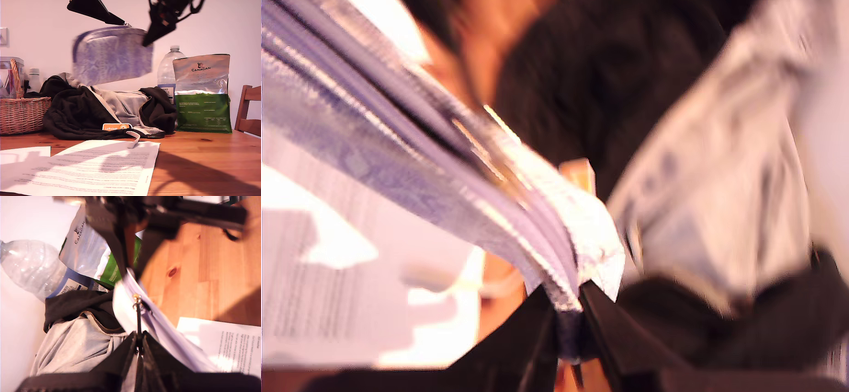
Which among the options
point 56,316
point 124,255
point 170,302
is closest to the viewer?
point 124,255

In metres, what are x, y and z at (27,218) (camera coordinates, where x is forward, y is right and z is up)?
(0.612, -0.351, 0.258)

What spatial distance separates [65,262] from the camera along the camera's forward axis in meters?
0.433

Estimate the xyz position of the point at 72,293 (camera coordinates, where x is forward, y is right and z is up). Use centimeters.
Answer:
(53.6, -17.5, 0.9)

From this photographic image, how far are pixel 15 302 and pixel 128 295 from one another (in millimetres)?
508

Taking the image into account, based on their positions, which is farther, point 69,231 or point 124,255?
point 69,231

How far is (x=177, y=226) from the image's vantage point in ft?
0.491

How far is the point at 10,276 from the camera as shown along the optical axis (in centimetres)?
50.0

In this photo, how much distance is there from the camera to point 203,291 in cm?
41.2

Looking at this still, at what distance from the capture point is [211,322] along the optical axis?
37.3 cm

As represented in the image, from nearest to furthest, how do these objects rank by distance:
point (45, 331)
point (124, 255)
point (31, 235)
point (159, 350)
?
1. point (159, 350)
2. point (124, 255)
3. point (45, 331)
4. point (31, 235)

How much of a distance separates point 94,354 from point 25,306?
29.1 centimetres

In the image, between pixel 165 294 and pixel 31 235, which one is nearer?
pixel 165 294

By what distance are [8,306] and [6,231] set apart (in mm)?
233

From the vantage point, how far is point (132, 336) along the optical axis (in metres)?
0.119

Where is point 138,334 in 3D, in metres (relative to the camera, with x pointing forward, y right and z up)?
(0.123, 0.003, -0.026)

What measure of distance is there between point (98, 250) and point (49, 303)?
222 millimetres

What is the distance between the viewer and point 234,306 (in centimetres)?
35.6

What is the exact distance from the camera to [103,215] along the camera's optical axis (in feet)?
0.504

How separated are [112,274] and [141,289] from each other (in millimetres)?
339

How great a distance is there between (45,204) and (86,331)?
1.655 feet

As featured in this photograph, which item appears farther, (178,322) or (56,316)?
(56,316)

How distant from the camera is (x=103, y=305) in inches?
19.07
